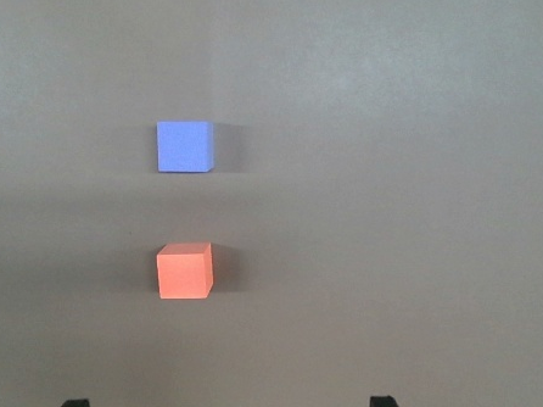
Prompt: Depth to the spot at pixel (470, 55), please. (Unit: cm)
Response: ~60.3 centimetres

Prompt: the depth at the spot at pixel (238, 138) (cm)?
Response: ~63.1 centimetres

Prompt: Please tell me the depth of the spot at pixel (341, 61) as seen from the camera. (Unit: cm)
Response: ~61.0 centimetres

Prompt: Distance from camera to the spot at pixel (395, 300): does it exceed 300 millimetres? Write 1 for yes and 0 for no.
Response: 1

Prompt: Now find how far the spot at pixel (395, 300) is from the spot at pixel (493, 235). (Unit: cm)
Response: ~15.9 centimetres

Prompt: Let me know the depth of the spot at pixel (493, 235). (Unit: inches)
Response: ~25.3 inches

